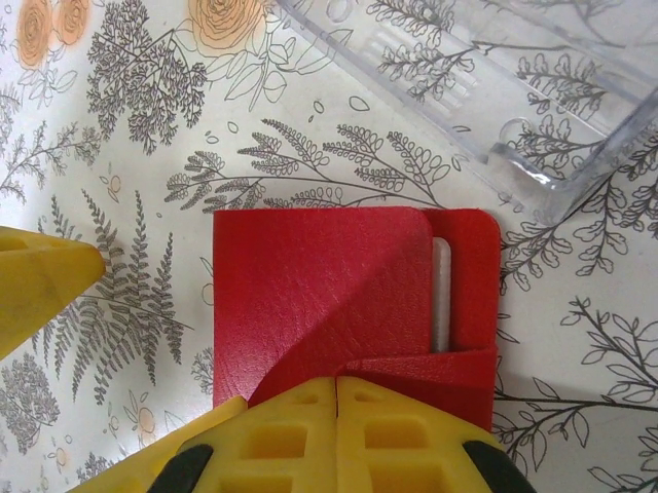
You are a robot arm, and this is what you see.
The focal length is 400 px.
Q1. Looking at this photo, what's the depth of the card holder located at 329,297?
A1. 9.9 centimetres

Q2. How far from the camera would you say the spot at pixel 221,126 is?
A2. 13.7 centimetres

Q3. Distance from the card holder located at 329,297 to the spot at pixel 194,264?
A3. 6.8 centimetres

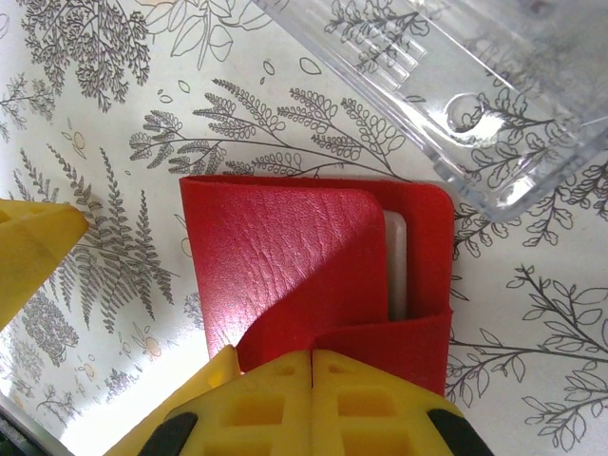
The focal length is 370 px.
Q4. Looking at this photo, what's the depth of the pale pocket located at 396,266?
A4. 9.1 centimetres

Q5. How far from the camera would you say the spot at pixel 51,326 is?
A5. 23.5 centimetres

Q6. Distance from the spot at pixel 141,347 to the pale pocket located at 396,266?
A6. 14.8 centimetres

